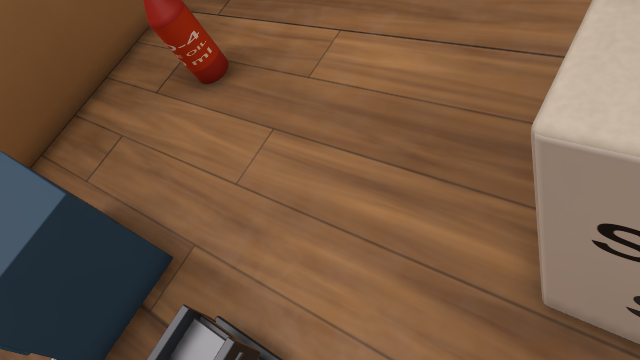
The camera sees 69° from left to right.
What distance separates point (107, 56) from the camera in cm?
103.9

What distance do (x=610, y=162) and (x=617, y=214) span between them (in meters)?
0.051

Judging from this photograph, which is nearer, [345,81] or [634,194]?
[634,194]

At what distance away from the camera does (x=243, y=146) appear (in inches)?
29.92

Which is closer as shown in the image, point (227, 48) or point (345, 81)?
point (345, 81)

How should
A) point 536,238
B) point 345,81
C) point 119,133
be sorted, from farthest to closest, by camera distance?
1. point 119,133
2. point 345,81
3. point 536,238

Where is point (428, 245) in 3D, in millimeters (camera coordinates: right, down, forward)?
(127, 77, 547)

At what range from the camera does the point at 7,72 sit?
89.9cm

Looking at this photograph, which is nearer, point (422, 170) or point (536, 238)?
point (536, 238)

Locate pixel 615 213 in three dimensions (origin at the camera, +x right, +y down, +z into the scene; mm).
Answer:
(164, 19, 258)

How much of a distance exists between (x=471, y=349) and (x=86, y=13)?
97.2 cm

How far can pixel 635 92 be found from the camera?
0.223m

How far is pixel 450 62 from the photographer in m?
0.677

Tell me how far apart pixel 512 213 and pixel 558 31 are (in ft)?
0.919

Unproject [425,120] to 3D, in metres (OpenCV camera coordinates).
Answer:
(0.145, -0.082, 0.642)

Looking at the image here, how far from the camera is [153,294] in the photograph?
26.56 inches

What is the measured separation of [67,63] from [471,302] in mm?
923

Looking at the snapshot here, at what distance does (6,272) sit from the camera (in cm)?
51.4

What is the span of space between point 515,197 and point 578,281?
0.593 ft

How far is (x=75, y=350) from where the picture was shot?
0.609 meters

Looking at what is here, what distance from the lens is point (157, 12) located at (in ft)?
2.490

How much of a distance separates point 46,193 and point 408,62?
0.524 metres

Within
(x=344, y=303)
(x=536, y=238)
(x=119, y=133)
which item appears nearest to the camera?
(x=536, y=238)
